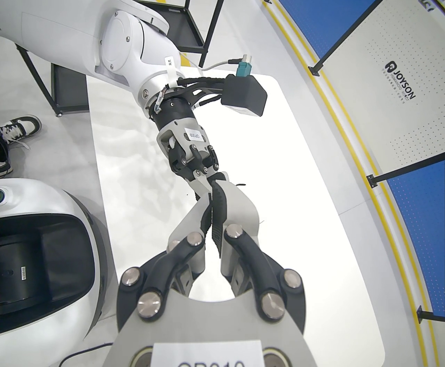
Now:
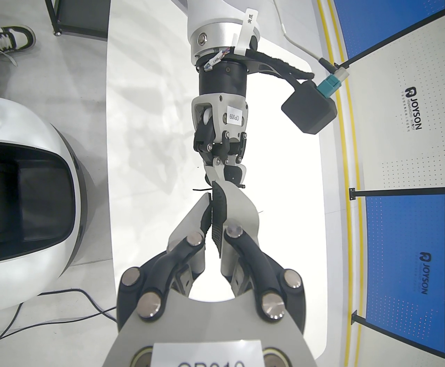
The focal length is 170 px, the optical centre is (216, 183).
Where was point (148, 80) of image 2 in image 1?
[128, 132]
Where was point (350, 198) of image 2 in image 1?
[371, 186]
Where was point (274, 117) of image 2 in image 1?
[251, 130]
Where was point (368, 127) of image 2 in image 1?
[362, 112]
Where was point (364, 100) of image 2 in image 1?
[348, 89]
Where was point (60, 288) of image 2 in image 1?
[94, 346]
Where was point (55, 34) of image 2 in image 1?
[57, 115]
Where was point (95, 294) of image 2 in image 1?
hidden
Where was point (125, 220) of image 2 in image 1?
[127, 257]
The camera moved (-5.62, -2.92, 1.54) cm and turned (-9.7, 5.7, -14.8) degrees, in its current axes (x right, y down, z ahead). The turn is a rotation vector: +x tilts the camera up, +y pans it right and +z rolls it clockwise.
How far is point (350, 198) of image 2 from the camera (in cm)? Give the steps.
Match in image 1: (371, 186)
Lens distortion: too large to triangulate
Estimated depth ≈ 147.5 cm
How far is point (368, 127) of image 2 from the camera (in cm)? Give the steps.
Match in image 1: (362, 112)
Lens distortion: too large to triangulate
Estimated depth ≈ 142.7 cm
